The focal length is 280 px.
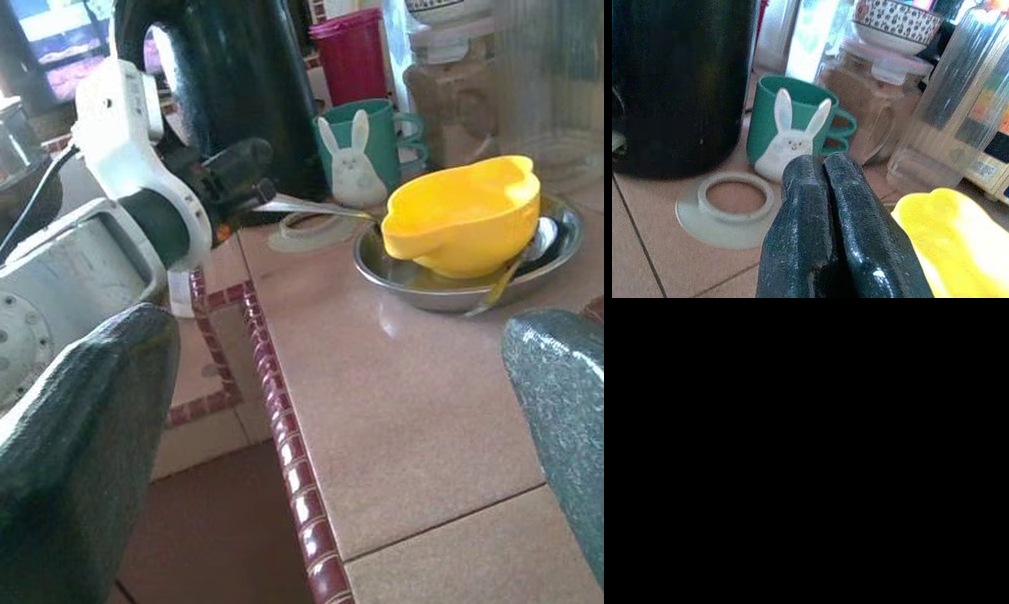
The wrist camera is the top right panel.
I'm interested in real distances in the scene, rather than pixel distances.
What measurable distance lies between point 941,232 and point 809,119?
0.515ft

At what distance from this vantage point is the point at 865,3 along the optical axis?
298mm

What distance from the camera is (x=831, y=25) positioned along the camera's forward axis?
0.357 metres

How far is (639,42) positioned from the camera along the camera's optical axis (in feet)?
0.595

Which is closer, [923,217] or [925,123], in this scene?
[923,217]

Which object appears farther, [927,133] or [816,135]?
[927,133]

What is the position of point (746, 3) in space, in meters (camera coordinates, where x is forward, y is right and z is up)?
(0.221, -0.053, 0.119)

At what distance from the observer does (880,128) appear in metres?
0.329

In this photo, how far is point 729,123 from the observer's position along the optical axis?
0.256 metres

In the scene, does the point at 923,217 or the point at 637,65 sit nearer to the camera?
the point at 637,65

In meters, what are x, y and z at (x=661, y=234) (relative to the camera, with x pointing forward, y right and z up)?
(0.199, -0.111, -0.063)

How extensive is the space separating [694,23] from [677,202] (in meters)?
0.143

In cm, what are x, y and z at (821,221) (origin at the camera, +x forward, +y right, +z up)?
(6.1, 0.2, -1.6)

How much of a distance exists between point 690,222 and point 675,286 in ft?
0.170

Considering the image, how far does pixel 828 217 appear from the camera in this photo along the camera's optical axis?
64 millimetres

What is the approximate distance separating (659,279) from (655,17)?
6.76 inches

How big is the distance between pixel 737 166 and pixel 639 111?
4.31 inches

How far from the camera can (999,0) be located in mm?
252

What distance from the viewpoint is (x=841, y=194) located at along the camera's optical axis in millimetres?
70

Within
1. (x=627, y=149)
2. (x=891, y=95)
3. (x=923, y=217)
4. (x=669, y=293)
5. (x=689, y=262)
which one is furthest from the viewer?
(x=891, y=95)

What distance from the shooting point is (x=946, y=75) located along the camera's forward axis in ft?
0.947

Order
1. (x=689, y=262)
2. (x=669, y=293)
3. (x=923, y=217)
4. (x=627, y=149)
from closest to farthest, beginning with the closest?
(x=669, y=293) → (x=689, y=262) → (x=627, y=149) → (x=923, y=217)

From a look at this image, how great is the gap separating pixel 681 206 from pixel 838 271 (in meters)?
0.203
